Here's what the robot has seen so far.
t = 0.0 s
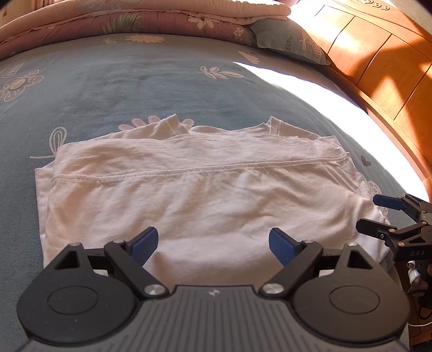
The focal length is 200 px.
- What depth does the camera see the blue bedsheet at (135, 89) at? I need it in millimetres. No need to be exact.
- 310 millimeters
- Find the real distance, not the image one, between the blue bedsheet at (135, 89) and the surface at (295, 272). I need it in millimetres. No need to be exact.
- 359 millimeters
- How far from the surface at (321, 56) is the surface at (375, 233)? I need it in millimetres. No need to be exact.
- 980 millimeters
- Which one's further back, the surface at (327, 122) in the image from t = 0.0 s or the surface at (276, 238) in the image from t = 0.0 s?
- the surface at (327, 122) in the image from t = 0.0 s
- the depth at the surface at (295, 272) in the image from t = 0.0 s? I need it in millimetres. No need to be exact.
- 70 millimeters
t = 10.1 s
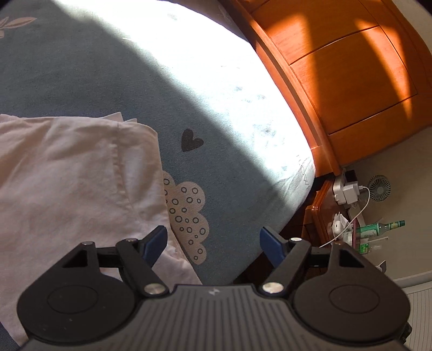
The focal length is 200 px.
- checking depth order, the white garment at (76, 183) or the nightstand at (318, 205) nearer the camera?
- the white garment
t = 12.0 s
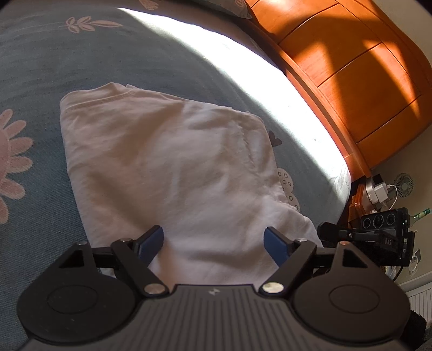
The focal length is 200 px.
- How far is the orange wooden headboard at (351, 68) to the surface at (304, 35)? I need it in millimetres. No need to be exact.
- 227 millimeters
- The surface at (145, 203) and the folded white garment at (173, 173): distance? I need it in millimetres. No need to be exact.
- 37 millimeters
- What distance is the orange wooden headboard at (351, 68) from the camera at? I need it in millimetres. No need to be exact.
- 513 millimeters
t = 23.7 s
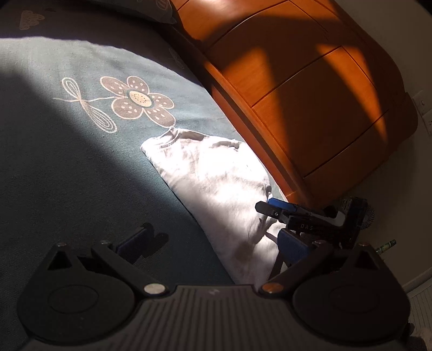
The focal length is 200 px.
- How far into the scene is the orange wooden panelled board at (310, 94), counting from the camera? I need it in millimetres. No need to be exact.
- 498 millimeters
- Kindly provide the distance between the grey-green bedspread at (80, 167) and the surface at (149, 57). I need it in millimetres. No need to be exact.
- 388 millimeters
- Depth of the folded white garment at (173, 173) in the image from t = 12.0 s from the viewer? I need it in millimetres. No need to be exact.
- 171 millimeters
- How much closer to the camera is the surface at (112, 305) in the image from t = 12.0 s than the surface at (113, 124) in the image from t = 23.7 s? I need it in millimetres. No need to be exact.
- 182 millimeters
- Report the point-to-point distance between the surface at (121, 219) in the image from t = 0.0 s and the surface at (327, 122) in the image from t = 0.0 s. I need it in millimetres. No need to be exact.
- 477 millimeters
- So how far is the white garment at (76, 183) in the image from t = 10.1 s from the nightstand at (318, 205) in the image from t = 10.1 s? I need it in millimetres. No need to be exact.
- 508 millimeters
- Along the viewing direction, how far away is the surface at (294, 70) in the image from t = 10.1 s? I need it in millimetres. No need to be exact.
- 516 millimeters
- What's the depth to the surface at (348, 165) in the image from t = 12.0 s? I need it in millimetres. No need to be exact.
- 594 millimeters
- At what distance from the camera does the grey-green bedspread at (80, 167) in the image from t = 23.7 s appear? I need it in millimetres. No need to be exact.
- 170 millimeters
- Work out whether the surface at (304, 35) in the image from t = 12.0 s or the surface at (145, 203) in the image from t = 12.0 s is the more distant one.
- the surface at (304, 35) in the image from t = 12.0 s
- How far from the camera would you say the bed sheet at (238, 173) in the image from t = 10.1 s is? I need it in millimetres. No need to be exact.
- 321 millimeters
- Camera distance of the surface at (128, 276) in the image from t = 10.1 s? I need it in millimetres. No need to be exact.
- 70 millimeters
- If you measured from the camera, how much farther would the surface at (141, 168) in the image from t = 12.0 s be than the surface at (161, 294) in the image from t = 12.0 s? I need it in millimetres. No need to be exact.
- 96 millimeters
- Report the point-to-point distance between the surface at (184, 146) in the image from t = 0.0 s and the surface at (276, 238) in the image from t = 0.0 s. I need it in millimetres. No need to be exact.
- 156 millimeters
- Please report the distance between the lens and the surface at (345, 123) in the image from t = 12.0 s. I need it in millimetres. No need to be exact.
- 586 millimeters
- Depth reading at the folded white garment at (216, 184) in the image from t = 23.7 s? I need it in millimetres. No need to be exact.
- 325 millimeters
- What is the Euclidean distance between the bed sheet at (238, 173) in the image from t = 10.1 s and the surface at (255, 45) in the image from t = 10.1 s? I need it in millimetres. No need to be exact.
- 500 millimeters
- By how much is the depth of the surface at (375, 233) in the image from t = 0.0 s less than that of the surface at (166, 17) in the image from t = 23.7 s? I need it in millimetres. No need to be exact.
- 366 millimeters
